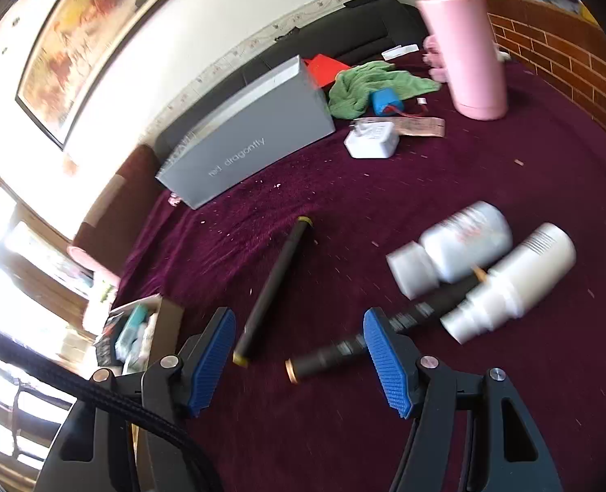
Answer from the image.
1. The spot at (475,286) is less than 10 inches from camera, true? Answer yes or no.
yes
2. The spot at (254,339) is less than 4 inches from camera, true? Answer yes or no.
no
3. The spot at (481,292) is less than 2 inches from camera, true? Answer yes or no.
no
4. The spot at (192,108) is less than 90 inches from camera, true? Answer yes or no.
yes
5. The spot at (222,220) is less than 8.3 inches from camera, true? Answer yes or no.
no
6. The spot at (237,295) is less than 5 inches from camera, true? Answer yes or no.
no
